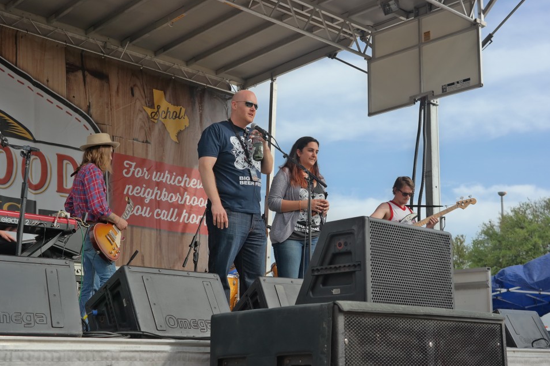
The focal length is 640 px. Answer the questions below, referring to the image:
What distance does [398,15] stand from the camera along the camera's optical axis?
765 centimetres

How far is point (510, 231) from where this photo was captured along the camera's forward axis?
29558 mm

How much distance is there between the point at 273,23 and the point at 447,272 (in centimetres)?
595

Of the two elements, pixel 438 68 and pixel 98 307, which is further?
pixel 438 68

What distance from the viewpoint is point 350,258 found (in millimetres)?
2547

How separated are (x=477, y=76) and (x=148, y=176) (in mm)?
4411

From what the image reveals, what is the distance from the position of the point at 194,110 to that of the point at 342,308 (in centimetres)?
741

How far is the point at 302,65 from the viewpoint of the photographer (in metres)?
8.84

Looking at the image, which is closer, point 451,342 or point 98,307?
point 451,342

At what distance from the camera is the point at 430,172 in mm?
7413

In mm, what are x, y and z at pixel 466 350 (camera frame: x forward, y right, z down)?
(2555, 765, 670)

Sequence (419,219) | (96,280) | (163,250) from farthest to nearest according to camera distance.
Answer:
(163,250)
(419,219)
(96,280)

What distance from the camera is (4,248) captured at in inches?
182

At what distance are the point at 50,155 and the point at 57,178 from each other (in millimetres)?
296

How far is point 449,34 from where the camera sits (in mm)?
7218

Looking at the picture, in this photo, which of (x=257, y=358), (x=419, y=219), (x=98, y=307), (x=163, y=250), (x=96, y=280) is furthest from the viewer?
(x=163, y=250)

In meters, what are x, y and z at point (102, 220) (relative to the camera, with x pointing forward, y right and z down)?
(4.35, -1.17, 0.26)

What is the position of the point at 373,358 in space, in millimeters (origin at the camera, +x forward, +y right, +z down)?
(2250, 347, 620)

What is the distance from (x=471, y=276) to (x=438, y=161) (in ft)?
9.88

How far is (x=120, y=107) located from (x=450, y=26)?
14.2 ft

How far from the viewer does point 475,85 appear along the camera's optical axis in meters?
6.90

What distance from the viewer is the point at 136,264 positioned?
26.7ft

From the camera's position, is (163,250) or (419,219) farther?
(163,250)
